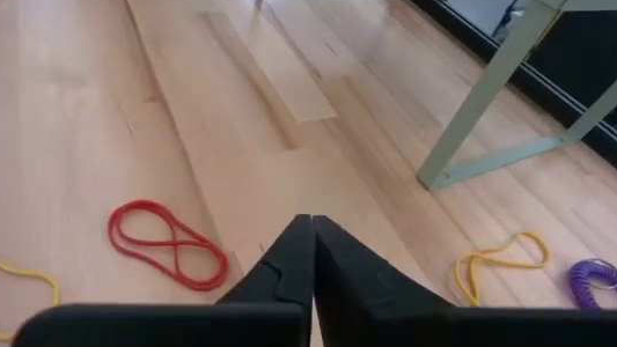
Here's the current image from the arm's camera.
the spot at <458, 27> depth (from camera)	49.6 cm
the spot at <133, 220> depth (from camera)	20.7 cm
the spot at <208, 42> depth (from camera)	34.4 cm
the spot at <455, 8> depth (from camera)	51.4 cm
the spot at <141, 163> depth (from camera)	23.4 cm
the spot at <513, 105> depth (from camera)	41.6 cm
